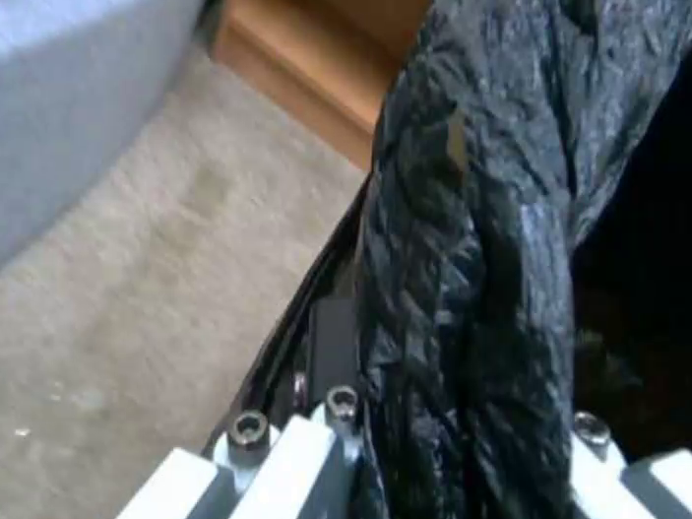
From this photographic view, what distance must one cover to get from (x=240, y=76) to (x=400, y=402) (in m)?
0.79

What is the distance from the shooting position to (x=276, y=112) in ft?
2.64

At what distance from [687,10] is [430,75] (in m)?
0.06

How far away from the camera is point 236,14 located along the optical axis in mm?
784

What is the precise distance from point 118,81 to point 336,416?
0.48 m

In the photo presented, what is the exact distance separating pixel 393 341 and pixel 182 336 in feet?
1.42

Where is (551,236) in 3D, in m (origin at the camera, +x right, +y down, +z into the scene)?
(0.033, -0.003, 0.077)

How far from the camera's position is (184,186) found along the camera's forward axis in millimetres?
600

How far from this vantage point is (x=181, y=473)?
7.2 centimetres

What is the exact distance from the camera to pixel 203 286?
52.9cm

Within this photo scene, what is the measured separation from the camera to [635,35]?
9.4 cm

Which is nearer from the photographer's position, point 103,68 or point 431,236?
point 431,236

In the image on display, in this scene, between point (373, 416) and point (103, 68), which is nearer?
point (373, 416)

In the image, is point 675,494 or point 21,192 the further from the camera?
point 21,192

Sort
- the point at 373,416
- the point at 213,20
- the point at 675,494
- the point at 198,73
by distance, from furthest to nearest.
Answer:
the point at 213,20 > the point at 198,73 > the point at 373,416 > the point at 675,494

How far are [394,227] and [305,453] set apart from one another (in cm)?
3.6

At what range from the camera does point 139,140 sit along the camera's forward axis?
1.979 feet

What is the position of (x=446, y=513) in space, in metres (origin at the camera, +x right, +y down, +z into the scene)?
(0.016, 0.031, 0.077)

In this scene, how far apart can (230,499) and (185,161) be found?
23.47 inches

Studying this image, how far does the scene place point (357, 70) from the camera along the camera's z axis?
2.916 ft

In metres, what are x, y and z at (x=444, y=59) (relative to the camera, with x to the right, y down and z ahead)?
(0.018, -0.028, 0.091)

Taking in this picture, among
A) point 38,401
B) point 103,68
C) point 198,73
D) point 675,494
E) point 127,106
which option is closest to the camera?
point 675,494

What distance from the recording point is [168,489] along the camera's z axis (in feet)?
0.23
